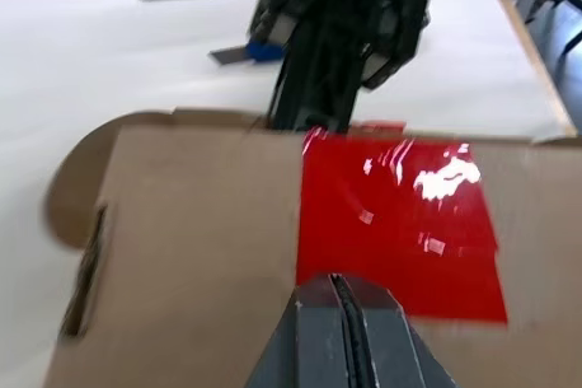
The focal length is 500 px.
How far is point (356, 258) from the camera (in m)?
0.111
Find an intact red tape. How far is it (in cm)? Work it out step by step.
Position in the image: (395, 215)
Edges: (299, 220), (493, 233)
Size in the image = √((493 - 299)² + (233 - 220)²) = 194 px
Actual size ≈ 4.7 cm
Distance = focal length · actual size / size in the image = 500 · 4.7 / 194 = 12.1 cm
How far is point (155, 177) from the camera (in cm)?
12.4
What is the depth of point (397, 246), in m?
0.115
